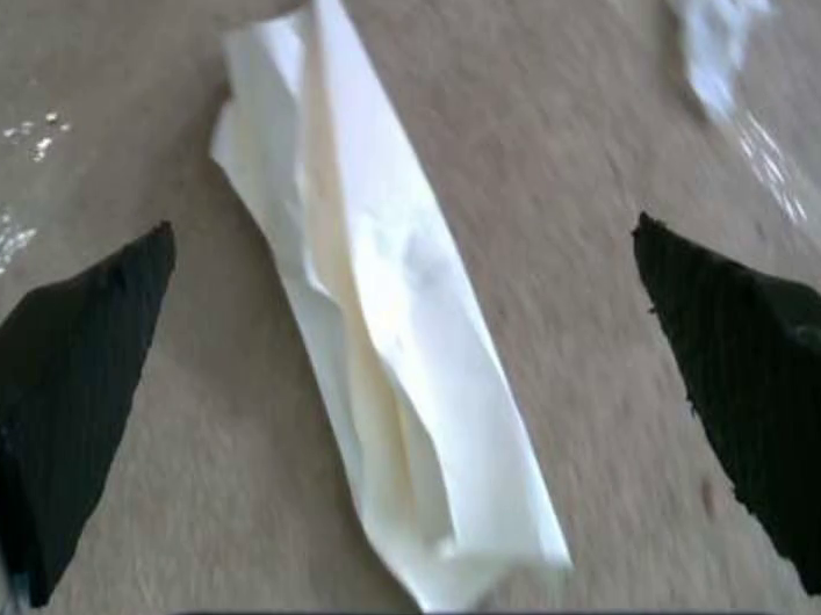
Please report the distance between the lens and the sheet. Tell me briefly.

Looks like 25.6 cm.

Is the breadth of the sheet smaller than 16 cm? True or false?

True

